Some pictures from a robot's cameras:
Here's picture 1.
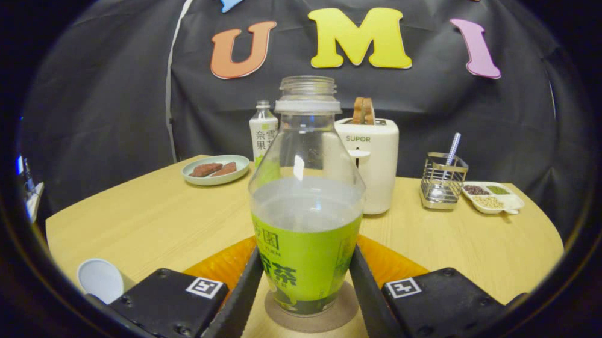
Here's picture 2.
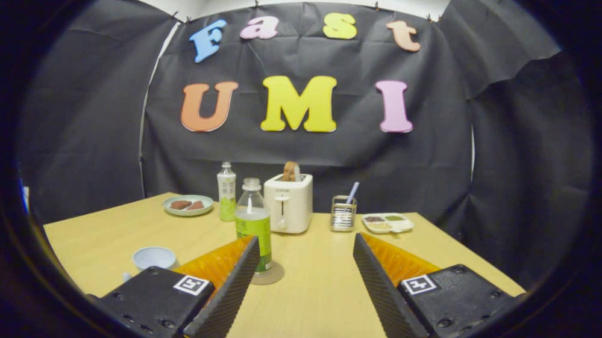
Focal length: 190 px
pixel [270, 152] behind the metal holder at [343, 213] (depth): 27.0 centimetres
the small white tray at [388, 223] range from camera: 54.8 centimetres
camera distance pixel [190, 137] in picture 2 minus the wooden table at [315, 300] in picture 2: 60.5 centimetres
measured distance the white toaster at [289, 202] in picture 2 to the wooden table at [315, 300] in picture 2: 32.6 centimetres
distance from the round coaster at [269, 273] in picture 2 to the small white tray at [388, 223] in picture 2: 40.3 centimetres
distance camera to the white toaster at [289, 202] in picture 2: 53.6 centimetres
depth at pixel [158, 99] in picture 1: 72.1 centimetres
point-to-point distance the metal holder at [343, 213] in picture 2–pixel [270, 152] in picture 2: 44.4 centimetres
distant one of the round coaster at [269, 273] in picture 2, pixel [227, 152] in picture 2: pixel [227, 152] in picture 2
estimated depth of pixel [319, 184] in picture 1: 9.4 centimetres
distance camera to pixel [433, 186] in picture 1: 31.3 centimetres
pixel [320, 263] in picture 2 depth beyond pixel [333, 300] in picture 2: 13.2 centimetres
